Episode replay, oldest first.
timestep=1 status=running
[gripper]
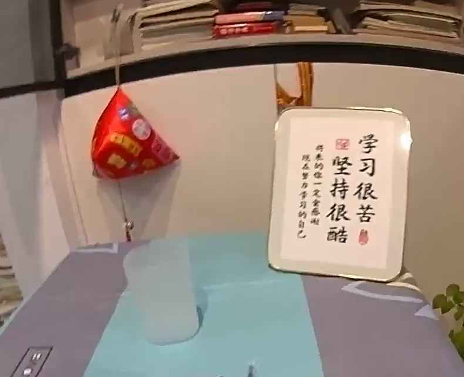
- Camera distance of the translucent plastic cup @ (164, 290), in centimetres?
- ~35.4 cm
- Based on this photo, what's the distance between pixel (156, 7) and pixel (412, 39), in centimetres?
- ~62.5 cm
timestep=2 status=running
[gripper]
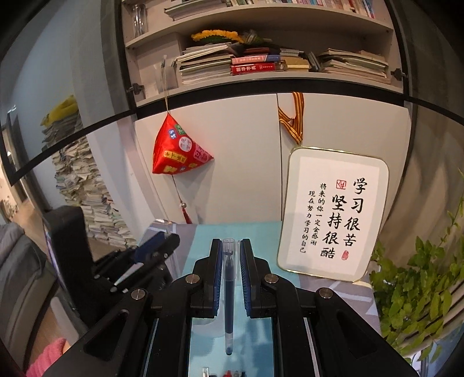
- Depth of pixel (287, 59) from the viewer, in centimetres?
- ~43.6 cm
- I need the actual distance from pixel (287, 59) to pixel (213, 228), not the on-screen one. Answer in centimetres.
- ~58.7 cm
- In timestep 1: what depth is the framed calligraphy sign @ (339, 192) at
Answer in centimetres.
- ~48.6 cm
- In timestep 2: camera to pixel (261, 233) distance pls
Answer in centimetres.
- ~43.8 cm
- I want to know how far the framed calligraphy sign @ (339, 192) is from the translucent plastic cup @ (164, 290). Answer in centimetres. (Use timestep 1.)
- ~27.3 cm
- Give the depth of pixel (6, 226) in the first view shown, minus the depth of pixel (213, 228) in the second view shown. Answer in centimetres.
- 38.8 cm
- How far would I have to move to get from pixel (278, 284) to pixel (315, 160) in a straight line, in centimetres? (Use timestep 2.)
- ~26.0 cm
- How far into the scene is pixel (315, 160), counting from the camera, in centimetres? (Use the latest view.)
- ~27.8 cm
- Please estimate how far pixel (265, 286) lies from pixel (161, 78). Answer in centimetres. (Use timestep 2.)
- ~67.2 cm
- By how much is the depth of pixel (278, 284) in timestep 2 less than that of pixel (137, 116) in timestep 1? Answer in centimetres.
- 67.8 cm
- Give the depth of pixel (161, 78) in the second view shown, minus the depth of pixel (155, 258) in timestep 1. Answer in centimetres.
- 8.5 cm
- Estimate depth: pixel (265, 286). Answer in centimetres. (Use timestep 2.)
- ~7.5 cm
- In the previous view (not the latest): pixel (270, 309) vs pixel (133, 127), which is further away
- pixel (133, 127)
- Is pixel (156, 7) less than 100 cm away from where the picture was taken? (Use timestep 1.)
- yes
